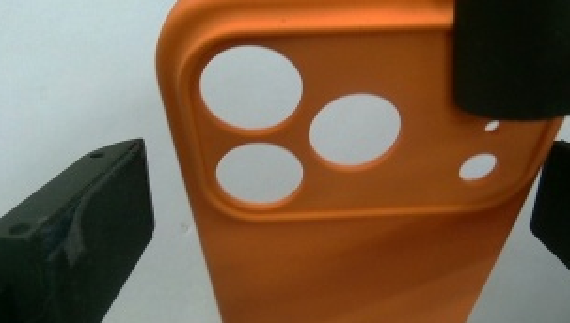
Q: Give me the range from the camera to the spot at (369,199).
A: approximately 73 mm
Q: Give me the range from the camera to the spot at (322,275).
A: approximately 85 mm
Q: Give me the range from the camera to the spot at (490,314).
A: approximately 203 mm
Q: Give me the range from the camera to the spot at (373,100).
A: approximately 271 mm
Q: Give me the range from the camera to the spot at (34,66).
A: approximately 244 mm
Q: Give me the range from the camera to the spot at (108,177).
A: approximately 80 mm
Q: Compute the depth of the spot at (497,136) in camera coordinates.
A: approximately 63 mm
